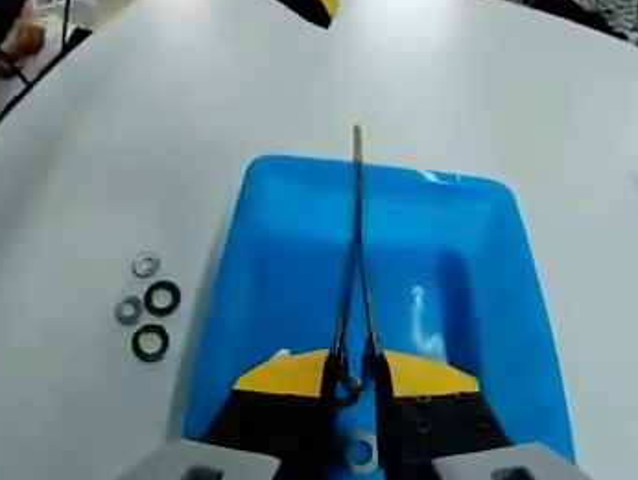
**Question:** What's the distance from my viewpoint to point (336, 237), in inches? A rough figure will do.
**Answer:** 8 inches

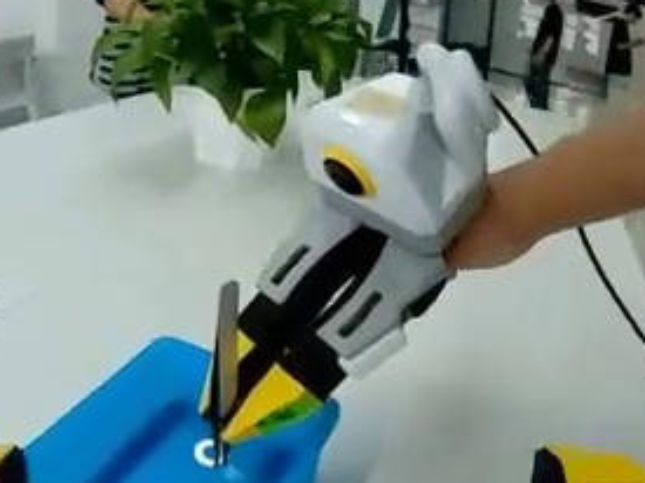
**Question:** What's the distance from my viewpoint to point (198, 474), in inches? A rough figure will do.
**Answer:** 10 inches

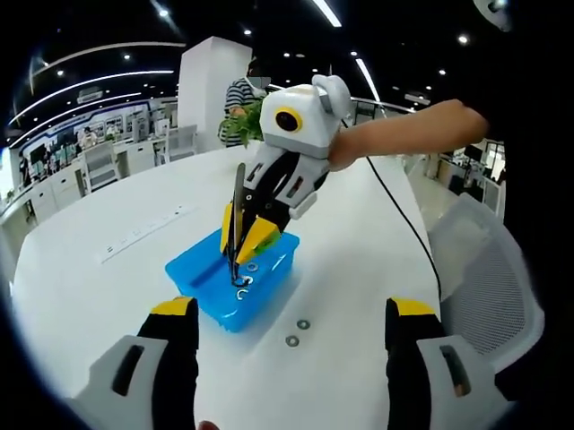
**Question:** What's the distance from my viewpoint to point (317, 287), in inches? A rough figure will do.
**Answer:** 11 inches

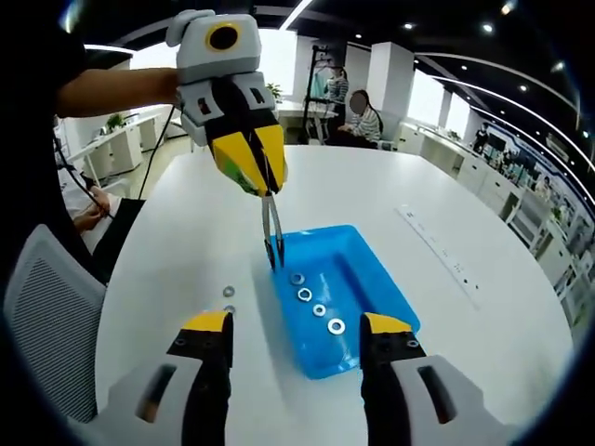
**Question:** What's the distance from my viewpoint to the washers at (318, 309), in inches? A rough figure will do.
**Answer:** 9 inches

